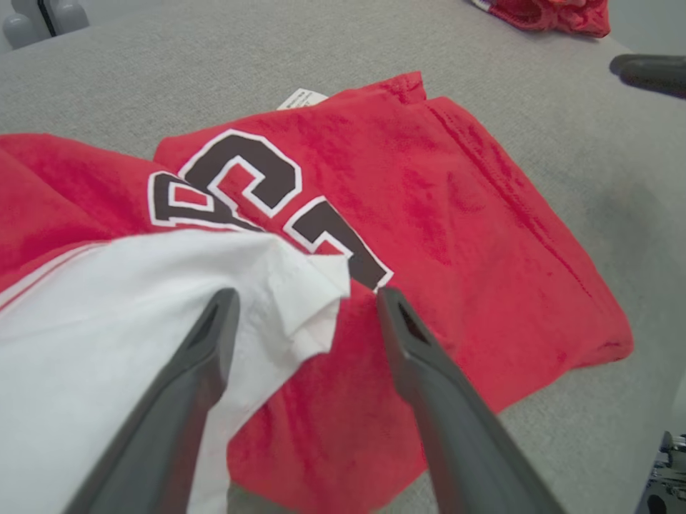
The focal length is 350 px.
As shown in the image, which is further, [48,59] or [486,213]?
[48,59]

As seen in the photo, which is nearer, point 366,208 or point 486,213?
point 366,208

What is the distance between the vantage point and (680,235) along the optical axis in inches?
10.70

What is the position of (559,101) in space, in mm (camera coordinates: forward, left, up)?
(304, -183, 131)

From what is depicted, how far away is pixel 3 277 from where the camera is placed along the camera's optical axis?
102 millimetres

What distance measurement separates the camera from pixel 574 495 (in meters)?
0.165

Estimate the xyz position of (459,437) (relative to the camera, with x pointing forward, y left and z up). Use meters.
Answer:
(0.062, -0.020, -0.031)

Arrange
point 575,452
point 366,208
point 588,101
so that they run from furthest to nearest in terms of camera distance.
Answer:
point 588,101, point 575,452, point 366,208

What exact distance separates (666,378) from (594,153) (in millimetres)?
168

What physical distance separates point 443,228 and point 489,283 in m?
0.045

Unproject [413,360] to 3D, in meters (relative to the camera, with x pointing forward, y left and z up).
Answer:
(0.079, -0.015, -0.023)

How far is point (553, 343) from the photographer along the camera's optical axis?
177 mm

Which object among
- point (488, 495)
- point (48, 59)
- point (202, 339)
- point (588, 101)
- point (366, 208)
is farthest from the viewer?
point (588, 101)

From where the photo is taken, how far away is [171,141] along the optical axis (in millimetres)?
139

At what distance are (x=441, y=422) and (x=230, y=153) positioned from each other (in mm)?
119

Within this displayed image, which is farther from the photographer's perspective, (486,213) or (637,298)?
(637,298)

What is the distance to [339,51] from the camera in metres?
0.269

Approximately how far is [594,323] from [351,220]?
136 mm

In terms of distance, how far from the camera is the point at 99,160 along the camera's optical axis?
12.4cm

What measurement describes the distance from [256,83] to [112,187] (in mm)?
143

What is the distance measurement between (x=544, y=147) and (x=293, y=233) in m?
0.227

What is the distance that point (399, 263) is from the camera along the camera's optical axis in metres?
0.143

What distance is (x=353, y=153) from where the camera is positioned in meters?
0.154
